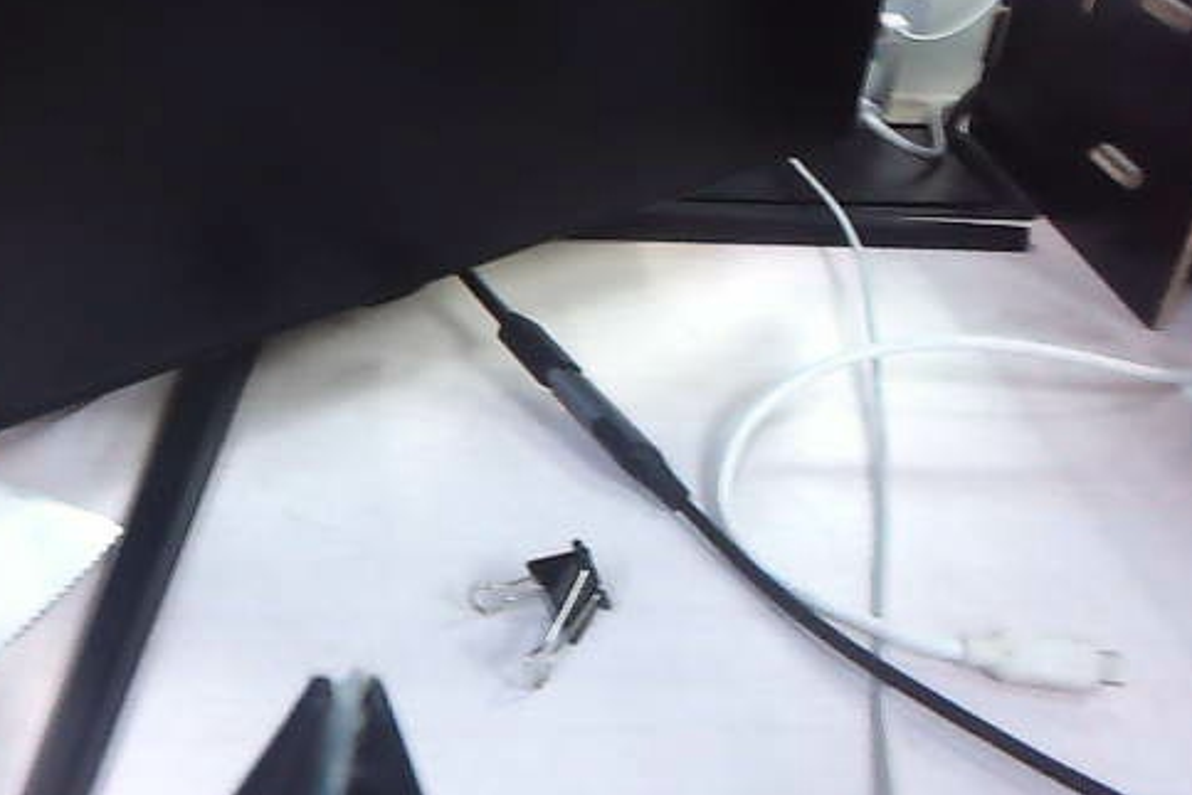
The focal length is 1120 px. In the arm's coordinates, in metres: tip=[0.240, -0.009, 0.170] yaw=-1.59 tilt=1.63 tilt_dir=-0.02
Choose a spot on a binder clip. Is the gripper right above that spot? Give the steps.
Binder clip: pixel (563, 578)
Where the gripper would land: below the image
Error right in the image ≈ 0.041 m
Error up in the image ≈ 0.163 m
Image right, in the arm's axes = (cos(yaw), sin(yaw)) = (cos(-1.59), sin(-1.59)) = (-0.019, -1.000)
Image up, in the arm's axes = (-sin(yaw), cos(yaw)) = (1.000, -0.019)
Move = error right × image right + error up × image up = 0.041 × (-0.019, -1.000) + 0.163 × (1.000, -0.019) = (0.162, -0.044) m
Target = tip + move = (0.240, -0.009) + (0.162, -0.044) = (0.402, -0.053) m
Length of the move = √(0.162² + (-0.044)²) = 0.168 m
Lined up (within 0.02 m)? 0.168 ≥ 0.02, so no
